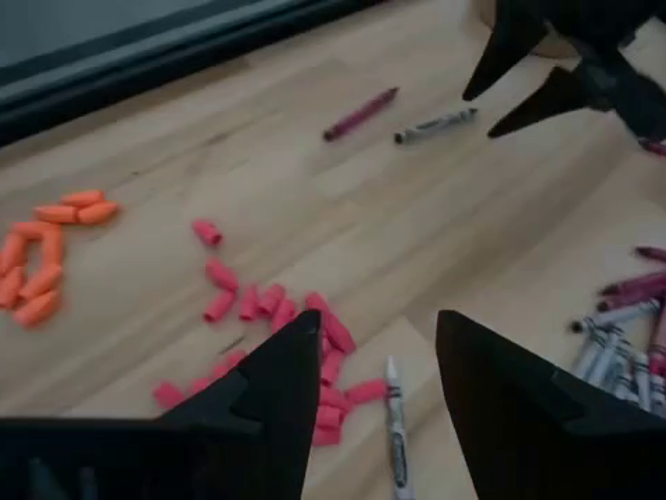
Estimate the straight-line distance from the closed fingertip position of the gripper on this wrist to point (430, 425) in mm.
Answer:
189

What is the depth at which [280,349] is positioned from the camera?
81mm

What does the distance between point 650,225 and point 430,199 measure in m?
0.20

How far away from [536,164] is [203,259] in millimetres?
292

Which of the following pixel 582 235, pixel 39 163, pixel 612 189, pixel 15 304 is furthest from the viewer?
pixel 612 189

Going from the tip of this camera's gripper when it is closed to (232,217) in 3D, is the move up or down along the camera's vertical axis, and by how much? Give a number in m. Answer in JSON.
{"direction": "up", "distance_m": 0.042}

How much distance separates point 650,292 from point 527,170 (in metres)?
0.14

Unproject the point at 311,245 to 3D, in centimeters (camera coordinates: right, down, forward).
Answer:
(-1.5, -0.3, 31.3)

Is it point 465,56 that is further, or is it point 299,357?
point 465,56

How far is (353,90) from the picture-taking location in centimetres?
39.1

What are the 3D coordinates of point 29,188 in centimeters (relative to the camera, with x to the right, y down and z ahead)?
(-19.7, -4.0, 29.5)

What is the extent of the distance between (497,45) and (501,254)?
0.15 m

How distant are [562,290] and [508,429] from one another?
0.30 metres

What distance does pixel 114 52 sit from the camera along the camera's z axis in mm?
342

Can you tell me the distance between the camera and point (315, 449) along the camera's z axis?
253mm

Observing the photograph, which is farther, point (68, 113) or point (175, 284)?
point (68, 113)

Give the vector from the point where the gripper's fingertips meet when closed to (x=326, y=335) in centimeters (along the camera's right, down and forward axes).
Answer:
(-1.6, 3.3, 16.8)

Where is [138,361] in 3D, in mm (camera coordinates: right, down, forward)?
(-111, 64, 258)

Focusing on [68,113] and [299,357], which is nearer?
[299,357]

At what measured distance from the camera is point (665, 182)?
411 mm

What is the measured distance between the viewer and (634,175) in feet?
1.34

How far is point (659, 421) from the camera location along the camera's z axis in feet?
0.19

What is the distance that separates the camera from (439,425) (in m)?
0.27

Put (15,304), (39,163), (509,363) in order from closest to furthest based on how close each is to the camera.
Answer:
1. (509,363)
2. (15,304)
3. (39,163)

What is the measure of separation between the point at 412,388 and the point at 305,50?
11.84 inches

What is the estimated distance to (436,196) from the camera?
35.3cm

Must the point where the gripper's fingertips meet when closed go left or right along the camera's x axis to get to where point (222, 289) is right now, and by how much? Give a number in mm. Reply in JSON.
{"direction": "left", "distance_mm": 82}
